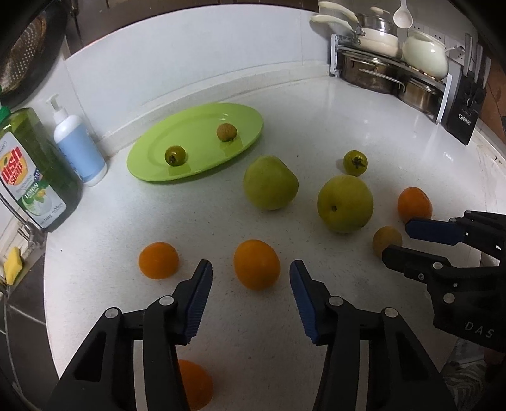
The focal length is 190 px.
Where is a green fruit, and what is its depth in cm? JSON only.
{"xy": [269, 184], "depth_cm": 15.7}
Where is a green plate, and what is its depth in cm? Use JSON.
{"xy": [190, 129], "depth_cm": 30.8}
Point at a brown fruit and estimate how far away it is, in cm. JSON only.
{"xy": [225, 131], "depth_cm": 25.1}
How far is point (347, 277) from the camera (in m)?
0.14
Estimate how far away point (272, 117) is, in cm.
31.4
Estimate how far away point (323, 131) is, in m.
0.27
